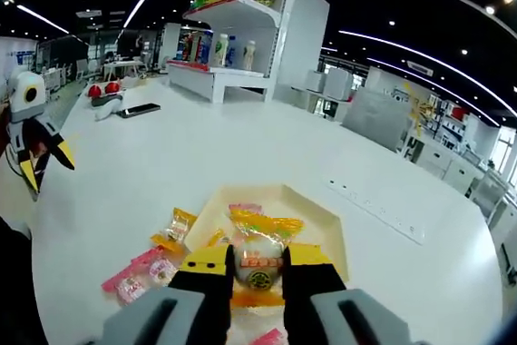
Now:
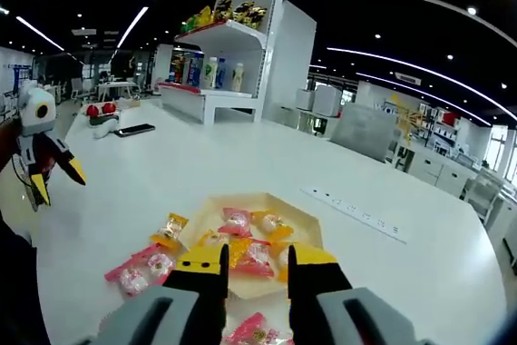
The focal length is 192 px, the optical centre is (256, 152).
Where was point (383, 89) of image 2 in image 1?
[393, 76]
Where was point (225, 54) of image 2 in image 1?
[236, 31]
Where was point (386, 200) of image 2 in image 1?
[402, 195]
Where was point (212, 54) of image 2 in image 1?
[223, 31]
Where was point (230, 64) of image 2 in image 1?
[242, 41]
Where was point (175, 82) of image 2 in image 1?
[183, 59]
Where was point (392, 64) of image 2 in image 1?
[404, 53]
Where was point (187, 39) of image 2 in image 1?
[196, 16]
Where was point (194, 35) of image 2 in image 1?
[204, 12]
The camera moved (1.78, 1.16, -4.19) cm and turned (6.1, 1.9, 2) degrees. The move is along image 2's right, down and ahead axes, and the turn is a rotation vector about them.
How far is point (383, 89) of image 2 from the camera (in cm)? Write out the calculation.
Same point in image 1: (393, 76)
Lens distortion: too large to triangulate
Depth by eye ≈ 556.9 cm
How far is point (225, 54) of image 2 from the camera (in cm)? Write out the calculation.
Same point in image 1: (236, 31)
Lens distortion: too large to triangulate
Depth by eye ≈ 117.2 cm
